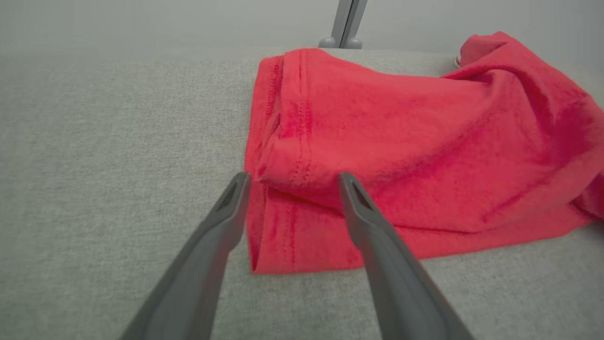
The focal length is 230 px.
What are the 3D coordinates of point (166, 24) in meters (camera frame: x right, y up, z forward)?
(-0.271, 0.279, 0.460)

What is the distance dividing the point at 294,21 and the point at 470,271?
53.0 cm

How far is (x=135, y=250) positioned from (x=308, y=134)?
0.11m

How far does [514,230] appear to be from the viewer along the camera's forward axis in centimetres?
13.8

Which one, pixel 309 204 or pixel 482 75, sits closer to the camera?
pixel 309 204

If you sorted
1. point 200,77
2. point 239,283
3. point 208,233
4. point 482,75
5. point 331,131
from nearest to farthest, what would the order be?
1. point 208,233
2. point 239,283
3. point 331,131
4. point 482,75
5. point 200,77

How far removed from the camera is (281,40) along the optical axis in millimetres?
521

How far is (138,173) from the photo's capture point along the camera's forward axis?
13.9 centimetres

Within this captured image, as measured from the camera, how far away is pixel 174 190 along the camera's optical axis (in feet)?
0.44

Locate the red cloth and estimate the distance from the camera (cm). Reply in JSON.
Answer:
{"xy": [400, 141], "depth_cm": 13.7}

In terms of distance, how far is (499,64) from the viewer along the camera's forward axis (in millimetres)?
171

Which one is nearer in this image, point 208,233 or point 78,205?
point 208,233

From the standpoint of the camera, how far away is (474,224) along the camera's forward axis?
0.439ft

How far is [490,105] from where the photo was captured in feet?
0.50

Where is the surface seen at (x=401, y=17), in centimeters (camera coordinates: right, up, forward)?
(23.3, 33.6, 52.8)

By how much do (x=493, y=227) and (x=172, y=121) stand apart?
0.22 m

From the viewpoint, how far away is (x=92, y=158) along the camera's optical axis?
0.467 feet

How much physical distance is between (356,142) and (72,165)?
0.567 feet
